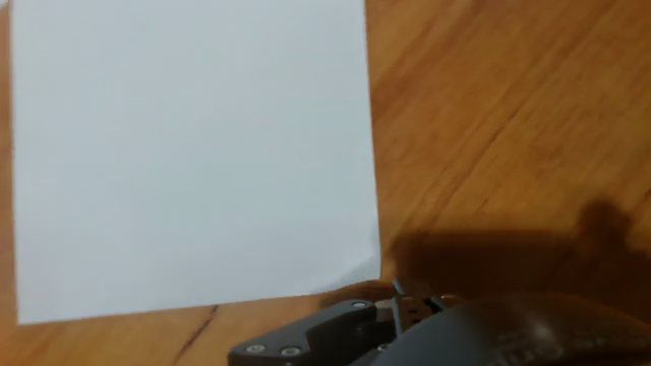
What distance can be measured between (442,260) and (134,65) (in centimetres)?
21.7

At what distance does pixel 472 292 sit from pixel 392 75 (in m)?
0.137

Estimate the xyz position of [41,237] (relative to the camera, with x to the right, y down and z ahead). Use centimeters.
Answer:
(-16.9, 3.0, 26.8)

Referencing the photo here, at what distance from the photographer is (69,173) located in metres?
0.270

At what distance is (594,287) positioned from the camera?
273 millimetres

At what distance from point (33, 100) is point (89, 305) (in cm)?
12.5

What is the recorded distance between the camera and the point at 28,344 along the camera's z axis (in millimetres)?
264

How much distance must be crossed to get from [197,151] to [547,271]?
21.9cm

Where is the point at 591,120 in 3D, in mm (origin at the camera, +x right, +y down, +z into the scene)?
(156, -39, 277)

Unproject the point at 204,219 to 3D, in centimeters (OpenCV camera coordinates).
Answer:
(-7.5, 2.0, 27.0)

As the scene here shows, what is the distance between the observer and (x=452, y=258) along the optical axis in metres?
0.272

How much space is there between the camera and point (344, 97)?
276mm

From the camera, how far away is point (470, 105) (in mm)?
277

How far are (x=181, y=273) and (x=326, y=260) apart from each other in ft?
0.277

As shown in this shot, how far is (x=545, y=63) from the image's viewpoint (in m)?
0.278

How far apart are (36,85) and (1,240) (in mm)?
93

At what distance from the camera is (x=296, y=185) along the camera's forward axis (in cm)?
27.2

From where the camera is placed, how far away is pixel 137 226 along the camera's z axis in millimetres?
269
